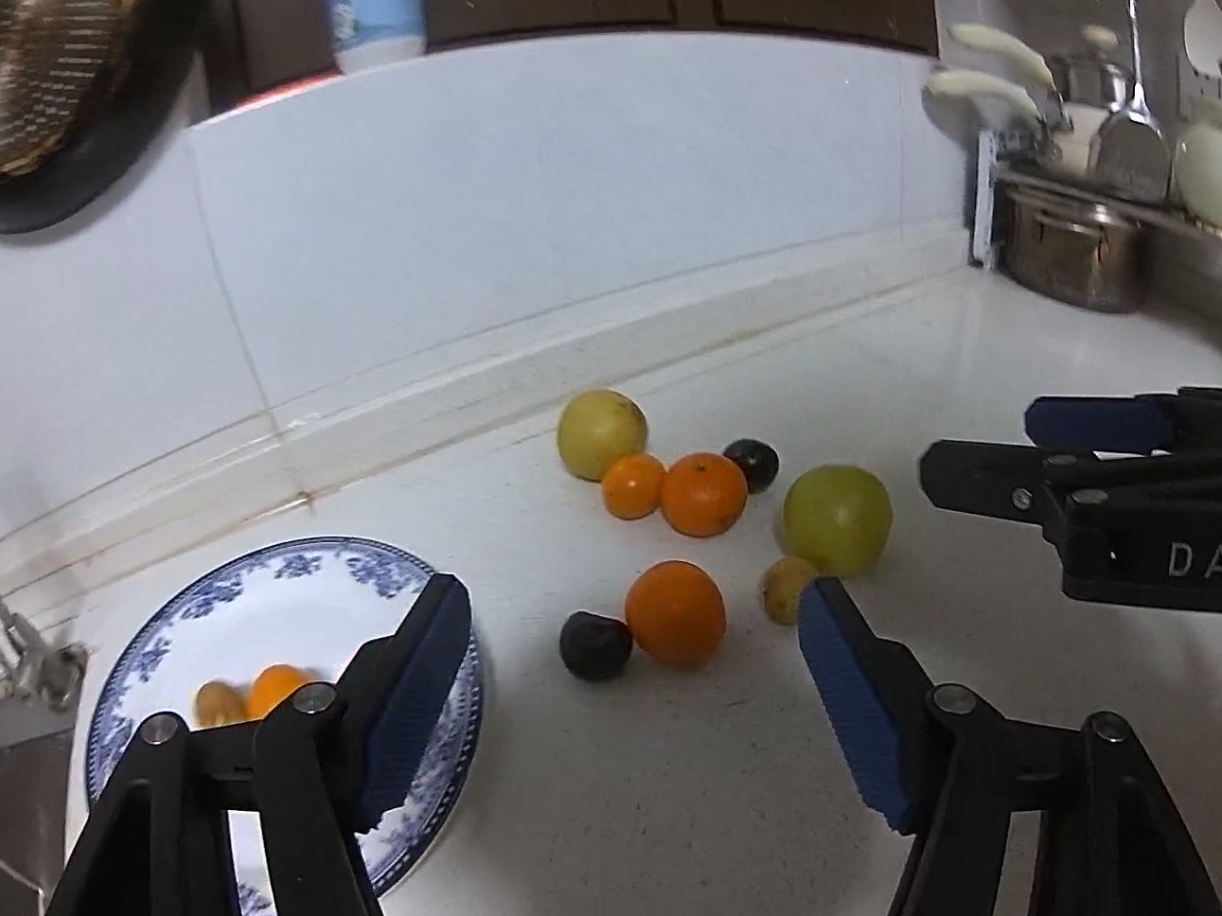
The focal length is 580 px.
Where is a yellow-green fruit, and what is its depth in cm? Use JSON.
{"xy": [600, 429], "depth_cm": 30.0}
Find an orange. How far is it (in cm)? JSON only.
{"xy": [674, 604], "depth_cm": 20.0}
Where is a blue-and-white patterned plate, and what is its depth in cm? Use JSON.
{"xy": [306, 600], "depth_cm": 25.1}
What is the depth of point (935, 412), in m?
0.345
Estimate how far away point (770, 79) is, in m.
0.384
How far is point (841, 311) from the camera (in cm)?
49.5
